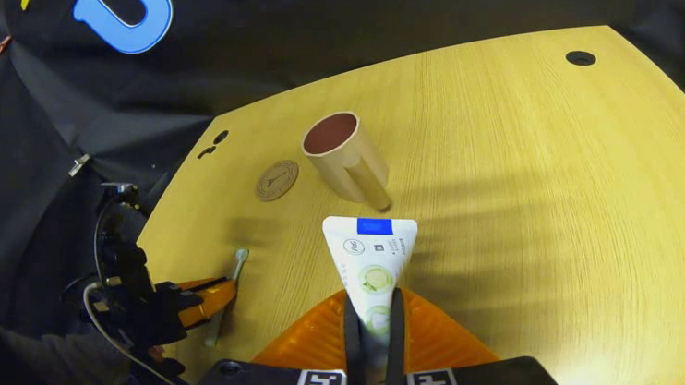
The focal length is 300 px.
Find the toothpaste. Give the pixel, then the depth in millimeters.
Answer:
(372, 261), 136 millimeters

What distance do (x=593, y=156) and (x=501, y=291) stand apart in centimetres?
20.0

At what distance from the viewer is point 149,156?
2.998 ft

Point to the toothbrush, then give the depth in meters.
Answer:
(241, 256), 0.428 meters

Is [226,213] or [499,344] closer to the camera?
[499,344]

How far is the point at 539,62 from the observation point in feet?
1.202

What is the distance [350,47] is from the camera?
0.543 meters

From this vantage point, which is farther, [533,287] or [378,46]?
[378,46]

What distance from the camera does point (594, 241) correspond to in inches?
7.93

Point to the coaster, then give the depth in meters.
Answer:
(277, 180), 0.508 meters

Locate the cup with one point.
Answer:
(344,158)

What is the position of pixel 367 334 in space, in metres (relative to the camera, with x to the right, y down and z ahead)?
(0.009, 0.067, 0.110)

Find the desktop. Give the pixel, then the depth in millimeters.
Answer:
(592, 208), 219 millimeters

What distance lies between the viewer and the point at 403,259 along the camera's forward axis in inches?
5.45

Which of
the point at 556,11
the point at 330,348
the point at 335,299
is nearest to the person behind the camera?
the point at 330,348

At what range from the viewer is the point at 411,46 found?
1.710 ft

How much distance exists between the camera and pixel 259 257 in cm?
41.4

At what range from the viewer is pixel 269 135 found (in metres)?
0.630

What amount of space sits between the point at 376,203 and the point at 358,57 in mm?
411

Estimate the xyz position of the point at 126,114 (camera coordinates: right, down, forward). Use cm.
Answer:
(-73.2, -25.9, 76.7)

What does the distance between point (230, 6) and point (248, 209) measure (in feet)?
1.461

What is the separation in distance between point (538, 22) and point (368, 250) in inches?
23.05
